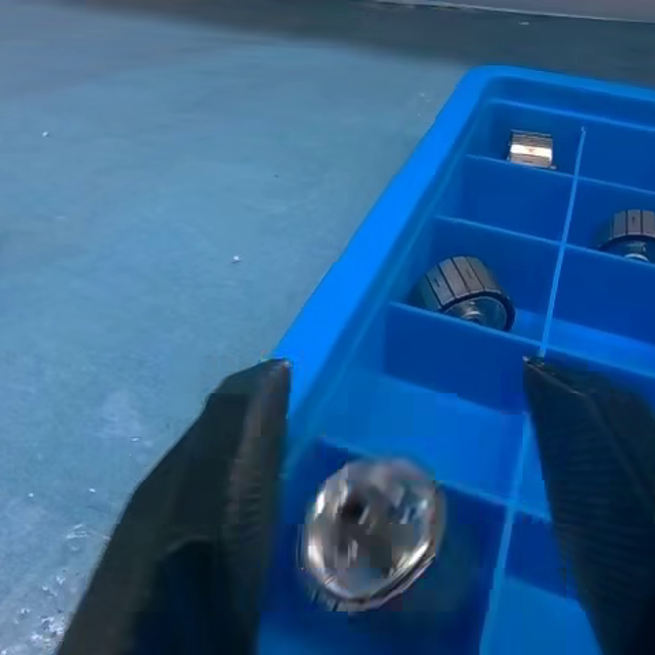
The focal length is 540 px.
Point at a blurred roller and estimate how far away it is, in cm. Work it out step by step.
Pixel: (371, 530)
Opposite edges: (368, 609), (376, 459)
Apparent span = √((376 − 368)² + (609 − 459)²) = 150 px
Physical span ≈ 3.2 cm
Depth = focal length × physical span / apparent span = 540 × 3.2 / 150 = 11.5 cm
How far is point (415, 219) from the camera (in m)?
0.184
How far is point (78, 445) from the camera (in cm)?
17.9
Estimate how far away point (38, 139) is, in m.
0.349
